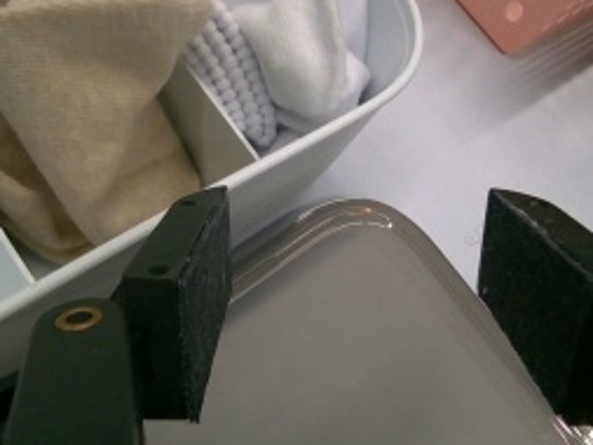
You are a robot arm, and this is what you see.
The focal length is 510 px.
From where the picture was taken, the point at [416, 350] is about 7.3 in away.
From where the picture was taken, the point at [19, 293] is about 3.4 in away.
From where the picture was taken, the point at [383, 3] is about 5.9 in away.
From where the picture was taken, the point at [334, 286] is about 7.3 in away.
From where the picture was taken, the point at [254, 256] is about 7.2 in away.
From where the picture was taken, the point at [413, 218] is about 8.2 in away.
